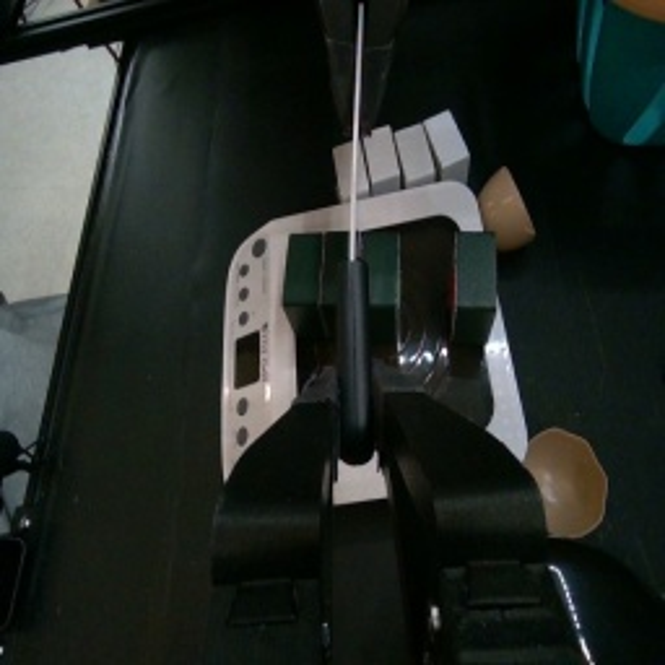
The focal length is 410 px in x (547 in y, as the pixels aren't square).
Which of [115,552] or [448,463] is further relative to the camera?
[115,552]

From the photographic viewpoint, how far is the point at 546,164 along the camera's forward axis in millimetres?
333

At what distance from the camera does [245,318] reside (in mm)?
300

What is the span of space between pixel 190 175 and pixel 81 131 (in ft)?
5.512

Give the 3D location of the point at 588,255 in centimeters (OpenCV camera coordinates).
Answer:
(18.9, -4.3, 29.8)

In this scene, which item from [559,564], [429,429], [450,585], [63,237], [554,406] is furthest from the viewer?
[63,237]

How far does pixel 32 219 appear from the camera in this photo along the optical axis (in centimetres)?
155.9

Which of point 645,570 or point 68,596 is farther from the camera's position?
point 68,596

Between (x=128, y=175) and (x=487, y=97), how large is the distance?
1.162ft

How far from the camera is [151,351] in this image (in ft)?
1.096

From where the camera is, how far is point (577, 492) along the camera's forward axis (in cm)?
23.5

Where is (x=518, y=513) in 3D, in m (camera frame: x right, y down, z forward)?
(0.033, 0.024, 0.072)

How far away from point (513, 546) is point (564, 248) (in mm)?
283

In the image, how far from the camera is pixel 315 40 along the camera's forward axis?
0.437 m

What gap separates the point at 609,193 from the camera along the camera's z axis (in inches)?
12.35

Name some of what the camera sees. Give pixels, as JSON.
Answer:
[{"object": "thin knife", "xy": [354, 196]}]

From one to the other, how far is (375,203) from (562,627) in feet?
0.863

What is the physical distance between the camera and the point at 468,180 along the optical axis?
340mm
